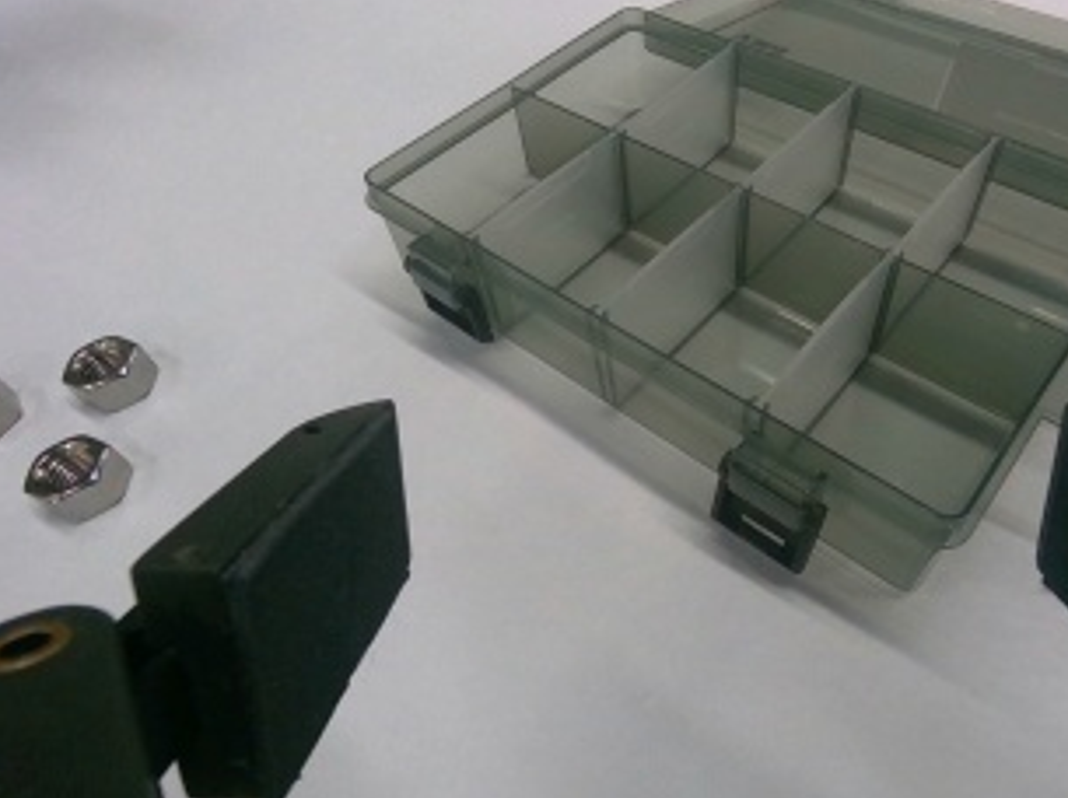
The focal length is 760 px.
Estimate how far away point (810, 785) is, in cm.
16.3
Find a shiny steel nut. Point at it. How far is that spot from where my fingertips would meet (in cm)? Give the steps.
Where the fingertips would meet: pixel (710, 449), depth: about 11.2 cm
Shiny steel nut: pixel (113, 369), depth: about 23.0 cm
Ahead = object depth - fingertip depth = 23.0 - 11.2 = 11.8 cm
Right of the fingertips: about -17.2 cm
Down from the fingertips: about -1.7 cm
Distance = sqrt(ahead^2 + right^2 + down^2) = sqrt(11.8^2 + (-17.2)^2 + (-1.7)^2) = 20.9 cm
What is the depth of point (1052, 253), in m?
0.248
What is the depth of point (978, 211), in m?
0.249
